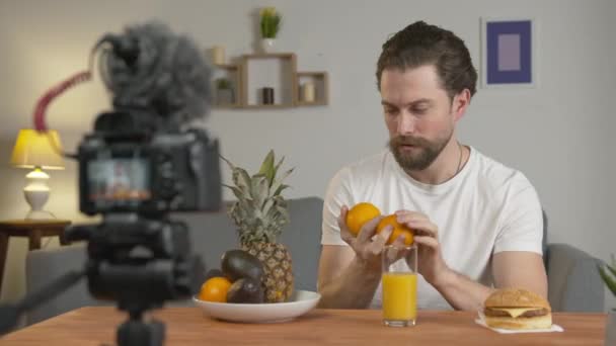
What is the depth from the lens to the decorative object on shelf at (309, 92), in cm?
426.2
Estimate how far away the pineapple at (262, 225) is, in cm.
159.4
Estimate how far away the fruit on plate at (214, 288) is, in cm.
144.4
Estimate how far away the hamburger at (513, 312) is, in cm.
133.5
